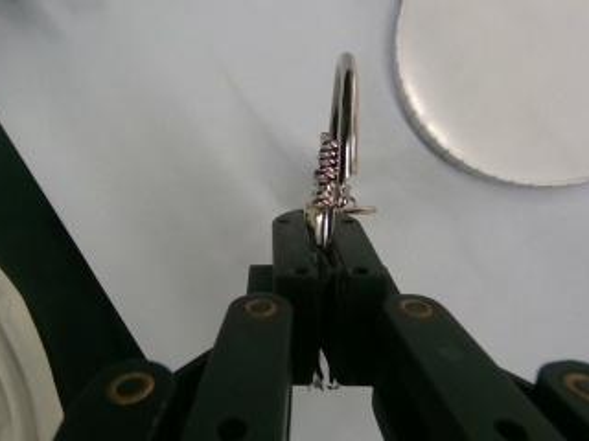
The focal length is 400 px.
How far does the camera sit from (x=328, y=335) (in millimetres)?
89

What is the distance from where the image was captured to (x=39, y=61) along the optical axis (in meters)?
0.28

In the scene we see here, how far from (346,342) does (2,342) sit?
0.40 m

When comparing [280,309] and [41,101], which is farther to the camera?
[41,101]

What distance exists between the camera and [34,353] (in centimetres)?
36.5

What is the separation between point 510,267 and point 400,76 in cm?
13.5

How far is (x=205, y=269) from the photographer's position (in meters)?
0.27

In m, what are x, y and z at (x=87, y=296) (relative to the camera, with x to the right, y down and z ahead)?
(-0.191, 0.071, 0.361)

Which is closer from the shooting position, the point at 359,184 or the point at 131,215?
the point at 359,184

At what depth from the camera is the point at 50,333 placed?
0.37 metres

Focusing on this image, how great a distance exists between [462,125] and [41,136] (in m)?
0.29

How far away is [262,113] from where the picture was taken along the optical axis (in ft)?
0.87

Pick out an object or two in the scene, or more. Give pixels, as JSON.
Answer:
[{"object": "metal key ring", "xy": [343, 111]}]

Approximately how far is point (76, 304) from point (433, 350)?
38.0cm

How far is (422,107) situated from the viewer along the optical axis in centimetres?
23.9

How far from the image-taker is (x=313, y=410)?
0.27 meters

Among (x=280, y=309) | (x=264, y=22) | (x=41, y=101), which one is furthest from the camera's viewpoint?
(x=41, y=101)

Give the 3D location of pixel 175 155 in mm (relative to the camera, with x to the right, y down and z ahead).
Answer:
(-82, -45, 273)
